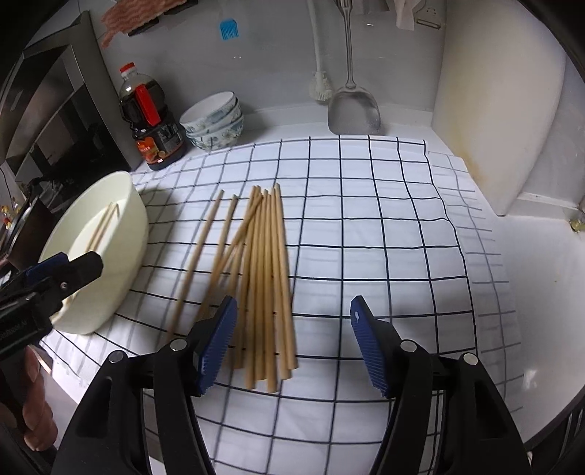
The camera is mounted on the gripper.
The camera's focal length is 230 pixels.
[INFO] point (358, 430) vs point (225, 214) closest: point (358, 430)
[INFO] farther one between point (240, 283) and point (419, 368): point (240, 283)
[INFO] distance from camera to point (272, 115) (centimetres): 41.5
